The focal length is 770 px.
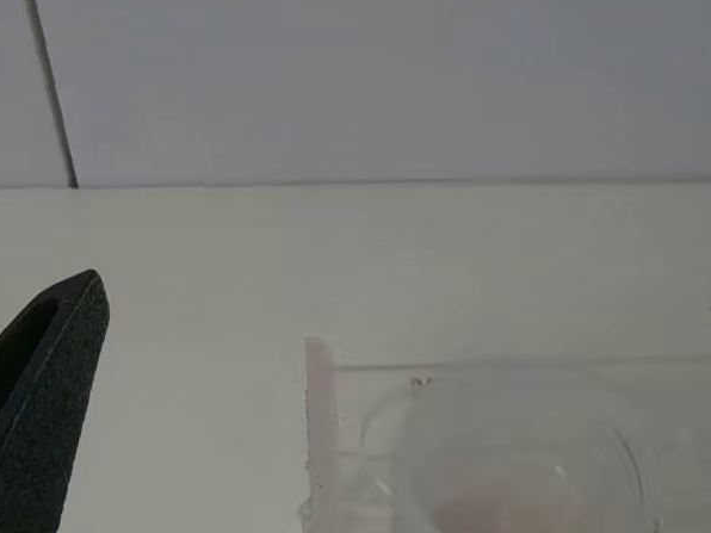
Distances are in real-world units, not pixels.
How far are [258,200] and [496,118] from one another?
4.39 inches

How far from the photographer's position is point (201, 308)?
0.958ft

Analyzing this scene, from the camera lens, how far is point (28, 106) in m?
0.320

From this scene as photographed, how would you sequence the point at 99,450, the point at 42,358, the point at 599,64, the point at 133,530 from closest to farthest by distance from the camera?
the point at 42,358, the point at 133,530, the point at 99,450, the point at 599,64

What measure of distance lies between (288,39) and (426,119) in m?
0.070

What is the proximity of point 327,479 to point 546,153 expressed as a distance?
0.196 meters

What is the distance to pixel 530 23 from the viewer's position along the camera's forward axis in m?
0.319

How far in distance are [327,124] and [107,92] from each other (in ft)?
0.302

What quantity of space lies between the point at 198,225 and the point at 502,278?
129mm

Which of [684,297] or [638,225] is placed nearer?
[684,297]

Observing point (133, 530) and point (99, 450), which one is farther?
point (99, 450)

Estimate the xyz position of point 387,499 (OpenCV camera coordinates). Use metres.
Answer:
(0.010, 0.070, 0.229)

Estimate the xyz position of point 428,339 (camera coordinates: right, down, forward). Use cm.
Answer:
(2.7, 2.7, 28.5)

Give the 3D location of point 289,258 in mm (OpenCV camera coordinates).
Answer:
(-27, -3, 317)

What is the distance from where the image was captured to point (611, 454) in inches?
9.65

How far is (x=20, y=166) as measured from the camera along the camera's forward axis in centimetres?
33.7

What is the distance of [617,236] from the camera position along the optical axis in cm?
33.8

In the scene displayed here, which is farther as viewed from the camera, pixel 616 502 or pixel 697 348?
pixel 697 348

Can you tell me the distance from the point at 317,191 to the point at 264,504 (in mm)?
165

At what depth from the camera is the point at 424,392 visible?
0.263 m

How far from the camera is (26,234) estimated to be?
0.321 m

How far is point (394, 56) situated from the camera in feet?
1.057

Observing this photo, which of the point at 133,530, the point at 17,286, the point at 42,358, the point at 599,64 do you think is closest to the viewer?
the point at 42,358
